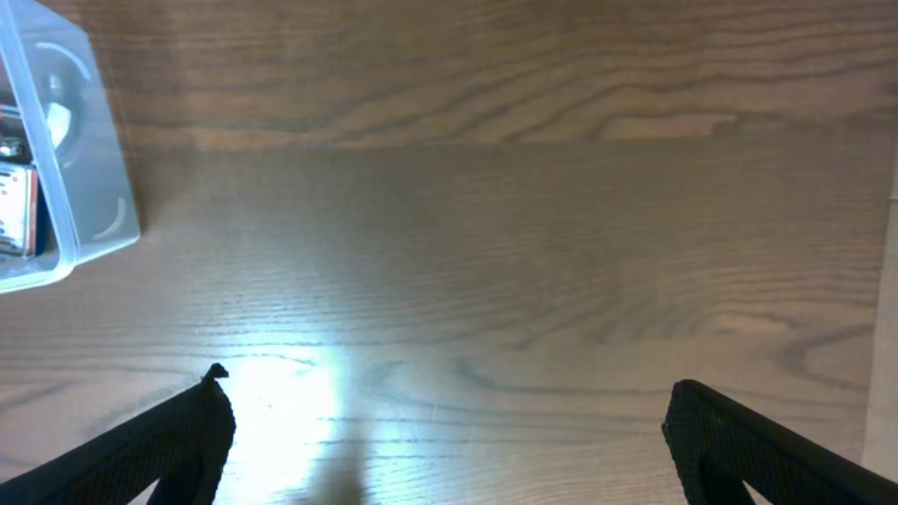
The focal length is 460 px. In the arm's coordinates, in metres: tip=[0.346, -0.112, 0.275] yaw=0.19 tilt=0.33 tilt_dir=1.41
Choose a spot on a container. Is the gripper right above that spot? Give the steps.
Container: pixel (51, 83)
Spot straight below the gripper: (405, 252)
Gap right in the picture ≈ -0.243 m
Gap up in the picture ≈ 0.123 m
Picture right, in the arm's axes = (cos(yaw), sin(yaw)) = (cos(0.19), sin(0.19)) = (0.982, 0.189)
Picture up, in the arm's axes = (-sin(yaw), cos(yaw)) = (-0.189, 0.982)
Move = gap right × picture right + gap up × picture up = -0.243 × (0.982, 0.189) + 0.123 × (-0.189, 0.982) = (-0.262, 0.075) m
New position = tip + move = (0.346, -0.112) + (-0.262, 0.075) = (0.084, -0.037) m
Length of the move = √((-0.262)² + 0.075²) = 0.273 m
Lined up (within 0.02 m)? 0.273 ≥ 0.02, so no
